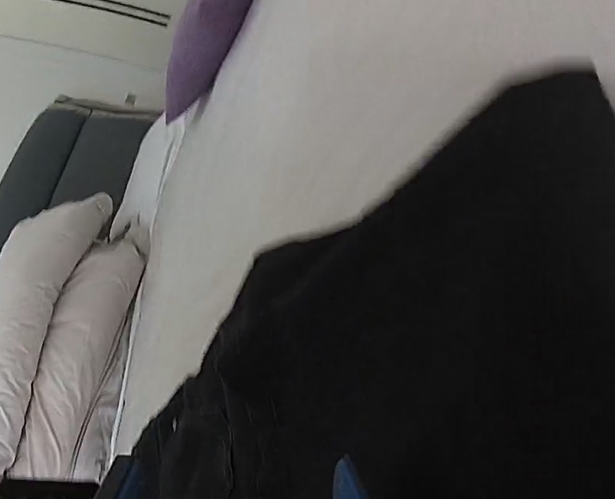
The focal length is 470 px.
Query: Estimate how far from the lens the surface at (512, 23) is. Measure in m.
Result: 0.204 m
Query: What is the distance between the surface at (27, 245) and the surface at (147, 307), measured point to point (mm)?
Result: 415 mm
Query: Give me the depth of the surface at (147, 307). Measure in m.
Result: 1.056 m
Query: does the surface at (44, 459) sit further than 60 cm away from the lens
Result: yes
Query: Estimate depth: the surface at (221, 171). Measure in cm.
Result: 72.1 cm
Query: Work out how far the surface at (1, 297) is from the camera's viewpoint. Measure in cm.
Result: 100.6 cm
